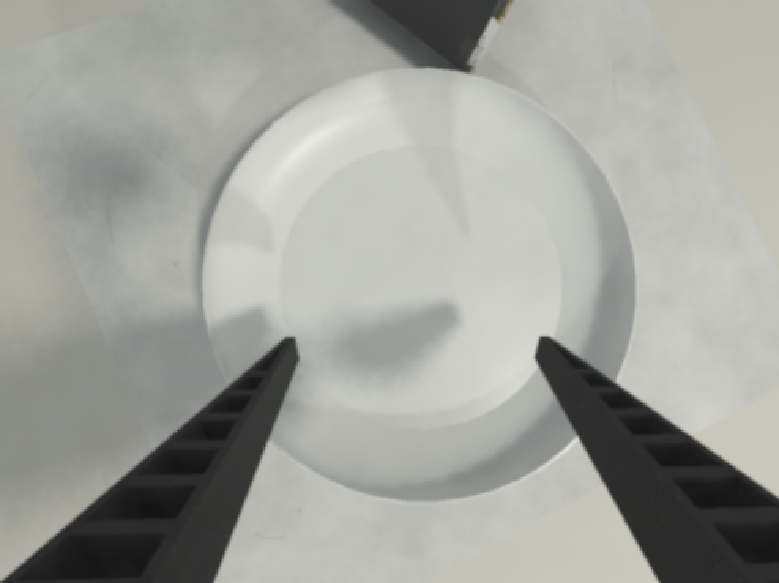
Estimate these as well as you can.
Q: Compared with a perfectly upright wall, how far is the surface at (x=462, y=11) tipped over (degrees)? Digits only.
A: 44
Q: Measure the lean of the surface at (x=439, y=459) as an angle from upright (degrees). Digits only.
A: 61
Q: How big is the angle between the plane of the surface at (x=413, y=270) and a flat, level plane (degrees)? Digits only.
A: 0
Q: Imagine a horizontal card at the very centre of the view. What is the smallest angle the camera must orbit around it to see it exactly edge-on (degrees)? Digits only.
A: 84
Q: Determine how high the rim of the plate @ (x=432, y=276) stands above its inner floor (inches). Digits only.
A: 0.9
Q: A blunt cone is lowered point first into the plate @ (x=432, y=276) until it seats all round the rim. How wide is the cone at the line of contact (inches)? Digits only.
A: 8.7
